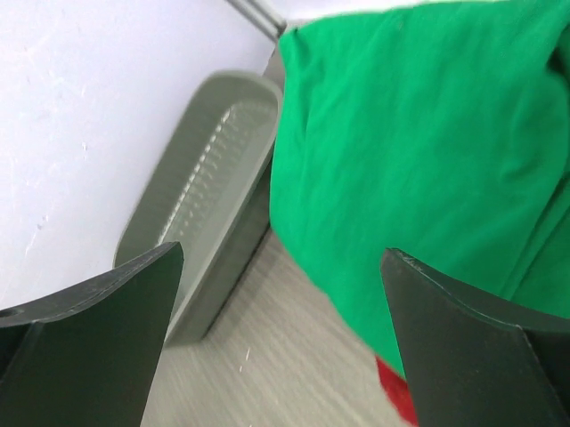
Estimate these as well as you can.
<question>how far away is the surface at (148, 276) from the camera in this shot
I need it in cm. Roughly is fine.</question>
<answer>11 cm</answer>
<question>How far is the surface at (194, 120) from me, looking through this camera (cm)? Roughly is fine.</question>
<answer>52 cm</answer>
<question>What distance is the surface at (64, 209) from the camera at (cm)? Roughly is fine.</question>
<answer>50 cm</answer>
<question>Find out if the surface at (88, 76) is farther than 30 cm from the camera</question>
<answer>yep</answer>
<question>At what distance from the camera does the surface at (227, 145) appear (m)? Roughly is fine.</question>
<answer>0.52 m</answer>
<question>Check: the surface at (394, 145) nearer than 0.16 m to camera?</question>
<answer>nope</answer>
